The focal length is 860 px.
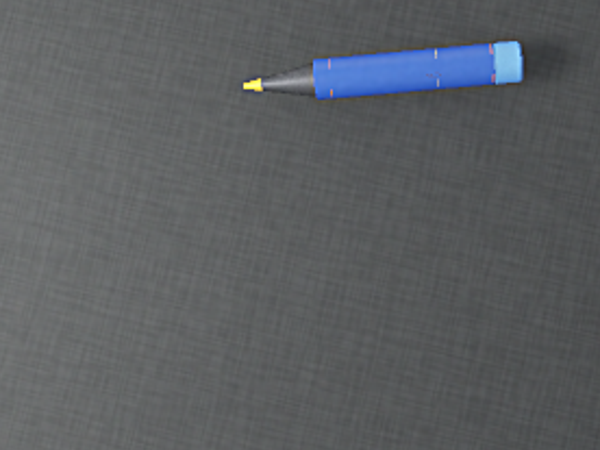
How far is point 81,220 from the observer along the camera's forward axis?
1.197ft

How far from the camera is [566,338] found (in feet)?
1.11

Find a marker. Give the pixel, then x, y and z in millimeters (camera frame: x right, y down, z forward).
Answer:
(401, 72), at (40, -59, 330)

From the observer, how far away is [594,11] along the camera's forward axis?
0.33 m

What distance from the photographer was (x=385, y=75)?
33.0cm
